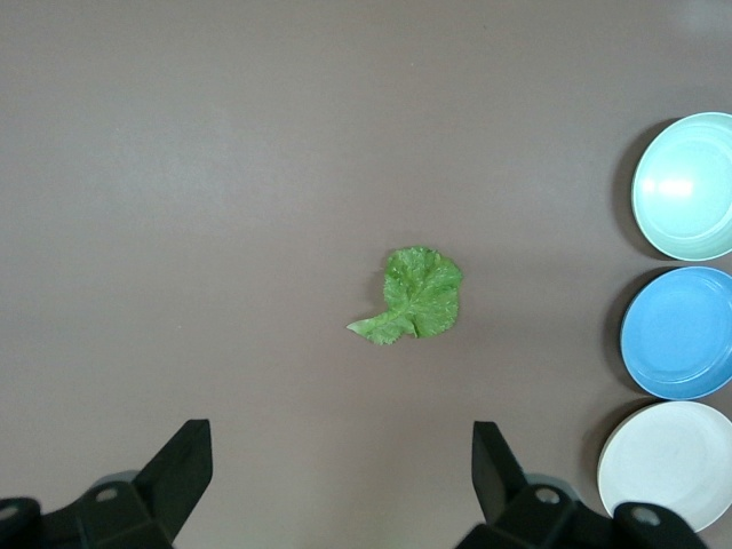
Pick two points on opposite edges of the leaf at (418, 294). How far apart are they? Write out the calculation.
Real size ≈ 14.3 cm
Edges: (389, 343), (442, 256)
Size in the image = √((442 - 389)² + (343 - 256)²) = 102 px
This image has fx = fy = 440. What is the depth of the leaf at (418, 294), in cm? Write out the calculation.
Depth = focal length · real size / size in the image = 440 · 14.3 / 102 = 61.7 cm
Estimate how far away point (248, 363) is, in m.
0.628
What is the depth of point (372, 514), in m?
0.675
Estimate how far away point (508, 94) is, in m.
0.591
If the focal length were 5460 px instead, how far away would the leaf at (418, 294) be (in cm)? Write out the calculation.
Depth = focal length · real size / size in the image = 5460 · 14.3 / 102 = 765.5 cm
